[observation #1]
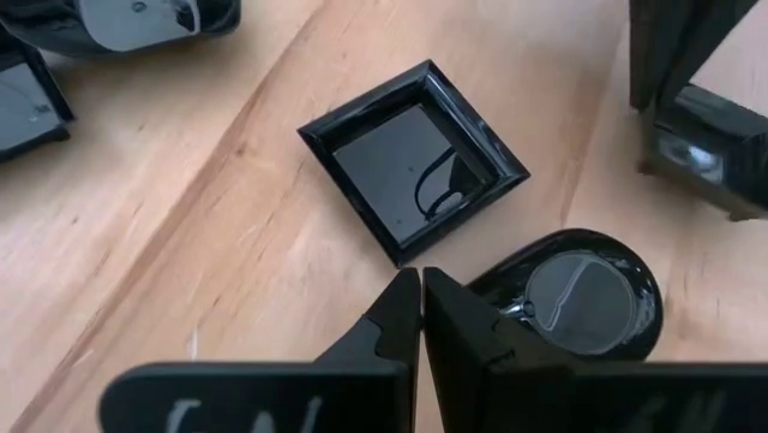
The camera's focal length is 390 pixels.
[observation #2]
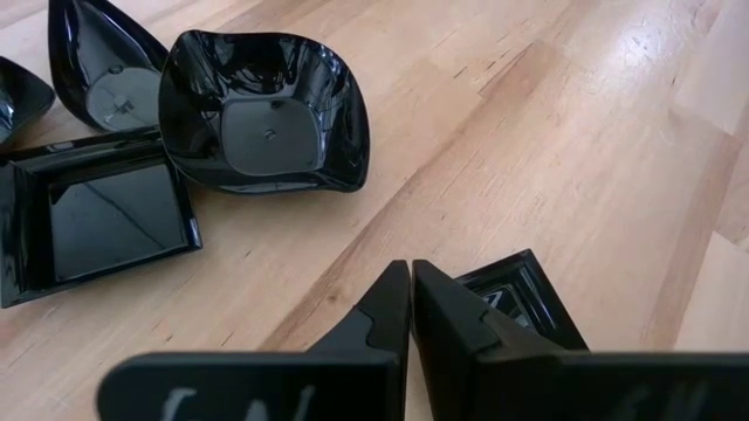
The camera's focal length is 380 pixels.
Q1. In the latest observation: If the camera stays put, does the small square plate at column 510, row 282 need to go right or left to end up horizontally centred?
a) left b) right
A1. a) left

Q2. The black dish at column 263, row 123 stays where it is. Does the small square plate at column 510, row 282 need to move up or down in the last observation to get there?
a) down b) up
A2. b) up

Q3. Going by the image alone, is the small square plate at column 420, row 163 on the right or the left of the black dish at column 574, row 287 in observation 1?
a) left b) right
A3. a) left

